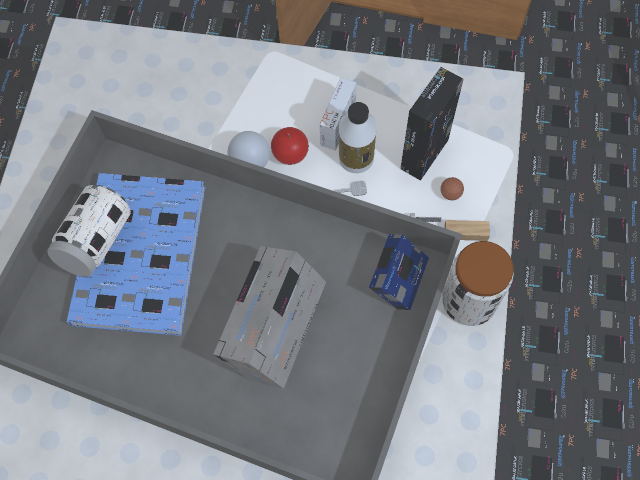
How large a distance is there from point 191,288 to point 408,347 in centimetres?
33.6

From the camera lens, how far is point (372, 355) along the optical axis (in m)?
1.227

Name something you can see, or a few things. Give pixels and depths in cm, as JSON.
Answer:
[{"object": "ball", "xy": [250, 148], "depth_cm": 129.0}, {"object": "box", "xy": [430, 122], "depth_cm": 117.0}]

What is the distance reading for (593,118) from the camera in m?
2.387

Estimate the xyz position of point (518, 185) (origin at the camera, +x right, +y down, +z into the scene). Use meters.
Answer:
(0.545, -0.150, 2.312)

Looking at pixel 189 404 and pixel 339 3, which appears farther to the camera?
pixel 339 3

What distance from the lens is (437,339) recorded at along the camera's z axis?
123.8 cm

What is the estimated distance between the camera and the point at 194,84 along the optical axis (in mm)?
1412

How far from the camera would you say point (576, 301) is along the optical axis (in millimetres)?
2184

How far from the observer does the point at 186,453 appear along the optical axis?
1.182m

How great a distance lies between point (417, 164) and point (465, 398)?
35.9 centimetres

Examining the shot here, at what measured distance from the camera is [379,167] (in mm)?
1346

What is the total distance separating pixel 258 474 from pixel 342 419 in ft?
0.457

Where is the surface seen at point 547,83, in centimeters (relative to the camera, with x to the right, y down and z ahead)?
(65.7, -45.2, 243.4)

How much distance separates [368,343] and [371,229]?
0.595ft

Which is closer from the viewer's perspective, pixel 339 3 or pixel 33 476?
pixel 33 476

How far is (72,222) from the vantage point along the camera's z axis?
1199mm

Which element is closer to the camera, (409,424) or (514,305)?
(409,424)
